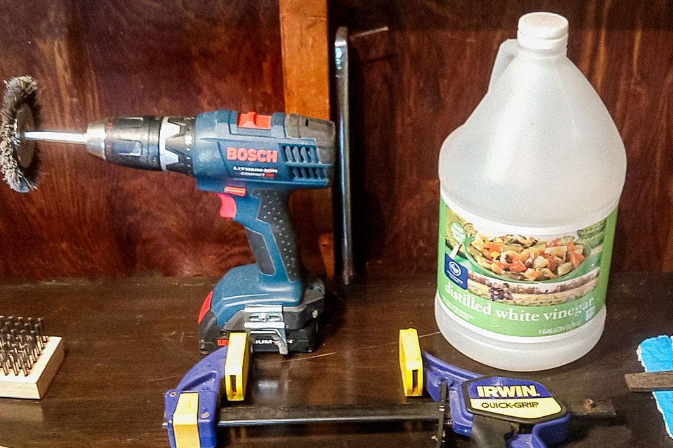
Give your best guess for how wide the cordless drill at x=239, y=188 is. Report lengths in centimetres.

19.9 cm

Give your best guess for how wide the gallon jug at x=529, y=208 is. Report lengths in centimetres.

13.9 cm

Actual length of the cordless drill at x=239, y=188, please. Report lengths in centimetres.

30.4 cm

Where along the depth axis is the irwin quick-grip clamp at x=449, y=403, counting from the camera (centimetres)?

85.9 cm

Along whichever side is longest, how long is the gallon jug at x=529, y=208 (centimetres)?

27.8 cm

